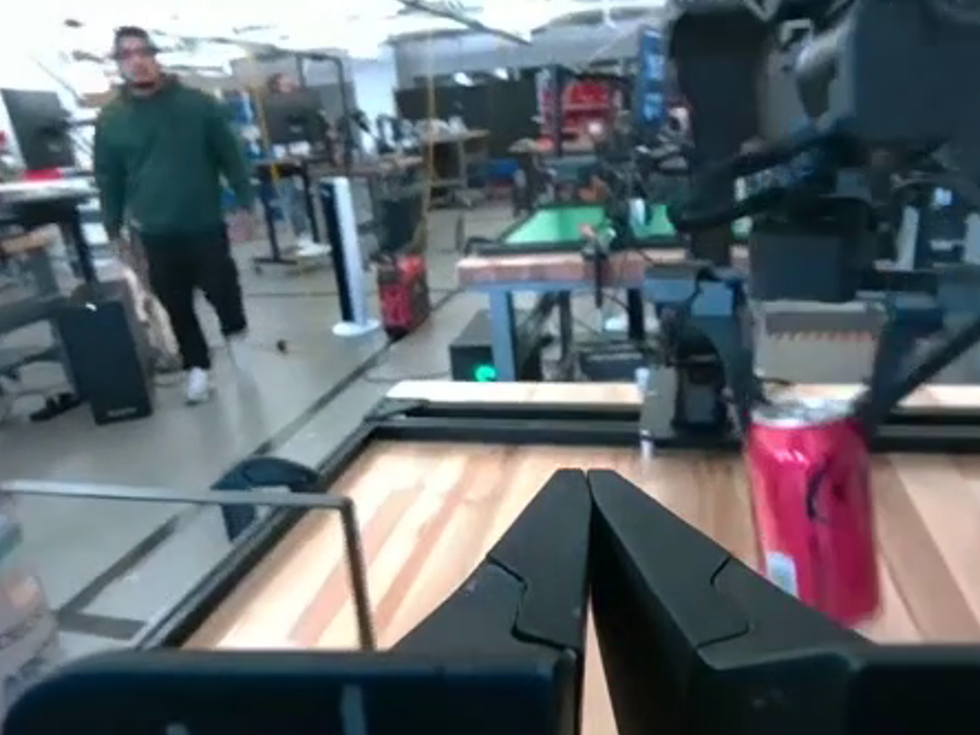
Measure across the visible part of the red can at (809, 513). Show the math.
Physical span ≈ 5.8 cm
Edge pixels: (757, 518), (870, 509)
Apparent span = √((870 - 757)² + (518 - 509)²) = 113 px
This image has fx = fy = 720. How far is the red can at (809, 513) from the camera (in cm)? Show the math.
Distance = focal length × physical span / apparent span = 720 × 5.8 / 113 = 37.0 cm
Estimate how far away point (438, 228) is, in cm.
506.9
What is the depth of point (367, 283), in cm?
475.7
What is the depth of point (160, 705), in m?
0.035
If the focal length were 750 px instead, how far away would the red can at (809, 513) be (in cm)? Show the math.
Distance = focal length × physical span / apparent span = 750 × 5.8 / 113 = 38.5 cm
